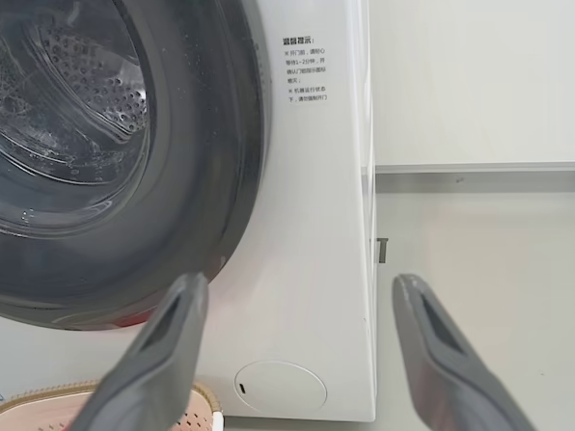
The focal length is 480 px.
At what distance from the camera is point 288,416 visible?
1.770 feet

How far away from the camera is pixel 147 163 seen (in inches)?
14.82

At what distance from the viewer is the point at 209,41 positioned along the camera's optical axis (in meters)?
0.298

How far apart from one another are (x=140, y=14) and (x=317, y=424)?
48.1cm

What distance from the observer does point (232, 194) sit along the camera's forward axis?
344 mm

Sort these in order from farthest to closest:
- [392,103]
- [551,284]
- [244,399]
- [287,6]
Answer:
[392,103]
[551,284]
[244,399]
[287,6]

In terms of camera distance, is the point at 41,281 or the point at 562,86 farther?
the point at 562,86

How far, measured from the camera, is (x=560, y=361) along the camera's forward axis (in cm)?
61.3

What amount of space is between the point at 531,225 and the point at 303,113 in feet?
2.321

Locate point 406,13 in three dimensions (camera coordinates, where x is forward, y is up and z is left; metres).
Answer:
(0.843, 0.334, -0.198)

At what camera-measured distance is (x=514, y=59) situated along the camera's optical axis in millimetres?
847

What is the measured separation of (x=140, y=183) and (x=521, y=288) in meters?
0.624

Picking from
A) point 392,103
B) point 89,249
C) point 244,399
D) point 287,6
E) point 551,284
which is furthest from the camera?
point 392,103

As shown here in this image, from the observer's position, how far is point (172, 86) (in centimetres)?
32.9

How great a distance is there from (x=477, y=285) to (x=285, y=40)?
57.7cm

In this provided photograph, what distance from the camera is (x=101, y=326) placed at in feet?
1.460

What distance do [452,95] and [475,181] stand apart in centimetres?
24.5

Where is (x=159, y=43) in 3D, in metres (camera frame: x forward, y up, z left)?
(0.317, 0.108, 0.082)

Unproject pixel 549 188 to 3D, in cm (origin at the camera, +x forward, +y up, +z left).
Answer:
(100.3, 5.6, -54.2)

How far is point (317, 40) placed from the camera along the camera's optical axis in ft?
1.089

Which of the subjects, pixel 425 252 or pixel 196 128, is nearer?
pixel 196 128

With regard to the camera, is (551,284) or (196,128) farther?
(551,284)

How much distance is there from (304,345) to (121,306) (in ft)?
0.603
